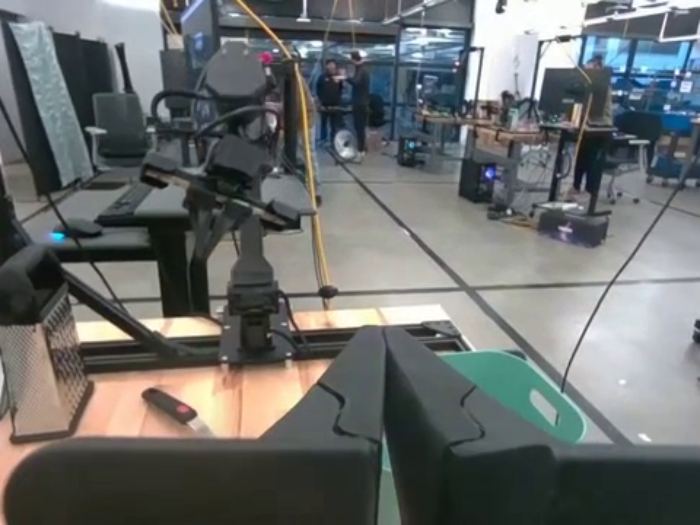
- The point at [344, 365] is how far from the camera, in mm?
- approximately 82 millimeters
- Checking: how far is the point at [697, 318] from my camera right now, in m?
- approximately 2.648 meters
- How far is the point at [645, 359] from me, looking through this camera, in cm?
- approximately 247.7 centimeters
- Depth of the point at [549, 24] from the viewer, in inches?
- approximately 225.8 inches
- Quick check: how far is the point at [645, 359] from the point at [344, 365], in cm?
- approximately 289.5 centimeters
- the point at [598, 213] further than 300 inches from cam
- no
